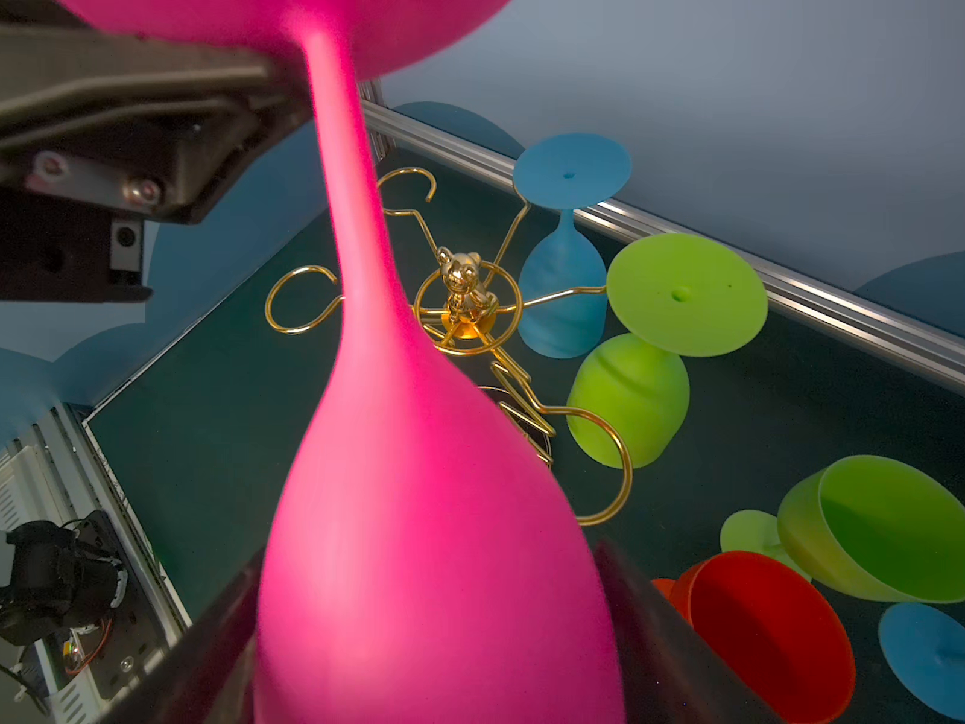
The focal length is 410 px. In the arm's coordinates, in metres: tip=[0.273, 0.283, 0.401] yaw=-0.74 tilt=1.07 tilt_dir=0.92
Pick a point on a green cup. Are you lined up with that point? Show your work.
Green cup: at (875, 529)
Spot straight below the gripper: (486, 613)
Offset right in the image ≈ 0.301 m
Offset up in the image ≈ 0.044 m
Image right, in the arm's axes = (cos(yaw), sin(yaw)) = (cos(-0.74), sin(-0.74)) = (0.738, -0.674)
Image up, in the arm's axes = (-sin(yaw), cos(yaw)) = (0.674, 0.738)
Move = offset right · image right + offset up · image up = 0.301 · (0.738, -0.674) + 0.044 · (0.674, 0.738) = (0.252, -0.170) m
Goal = tip + move = (0.273, 0.283) + (0.252, -0.170) = (0.525, 0.113) m
Length of the move = √(0.252² + (-0.170)²) = 0.304 m
Lined up (within 0.02 m)? 0.304 ≥ 0.02, so no
